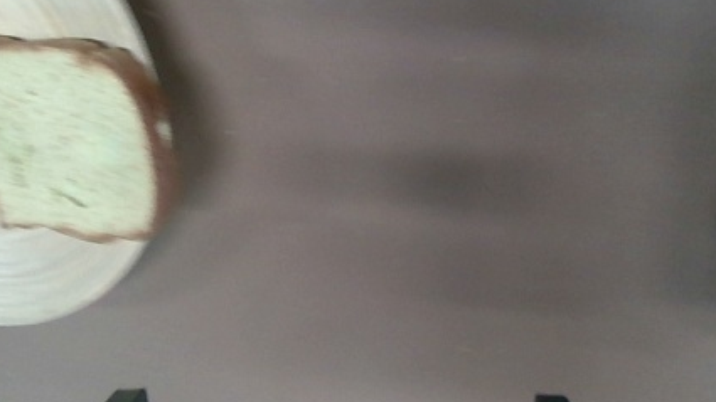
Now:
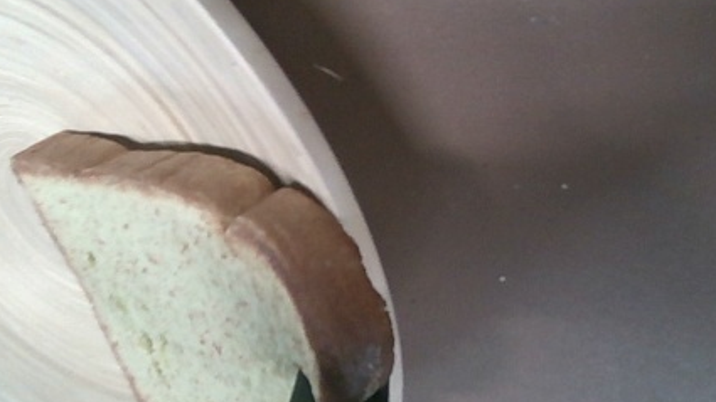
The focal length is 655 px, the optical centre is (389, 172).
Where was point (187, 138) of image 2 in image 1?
[60, 34]
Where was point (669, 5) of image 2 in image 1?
[292, 0]
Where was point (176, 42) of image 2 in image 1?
out of view
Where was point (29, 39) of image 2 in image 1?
out of view
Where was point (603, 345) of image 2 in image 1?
[271, 173]
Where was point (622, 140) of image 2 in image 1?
[276, 59]
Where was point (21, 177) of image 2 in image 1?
out of view
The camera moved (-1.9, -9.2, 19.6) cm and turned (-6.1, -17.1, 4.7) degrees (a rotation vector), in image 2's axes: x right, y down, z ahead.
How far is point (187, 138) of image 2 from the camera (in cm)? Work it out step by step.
Match in image 1: (60, 34)
Lens distortion: small
With the camera's turn undone = (60, 34) rotated by (6.1, 17.1, -4.7) degrees = (262, -6)
Shift in y = -6 - 138 = -144 px
Pixels from centre = -6 - 172 = -178 px
Depth = (focal length · move down - pixels from centre · move ahead) / shift = (655 · (-9.2) - (-178) · 19.6) / (-144) = (-6026 - (-3488.8)) / (-144) = -2537.2 / (-144) = 17.6 cm
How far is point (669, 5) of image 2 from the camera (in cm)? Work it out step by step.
Match in image 1: (292, 0)
Lens distortion: small
With the camera's turn undone = (292, 0) rotated by (6.1, 17.1, -4.7) degrees = (472, -76)
Shift in x = 472 - 669 = -197 px
Pixels from centre = 472 - 389 = 83 px
Depth = (focal length · move right - pixels from centre · move ahead) / shift = (655 · (-1.9) - 83 · 19.6) / (-197) = (-1244.5 - 1626.8) / (-197) = -2871.3 / (-197) = 14.6 cm
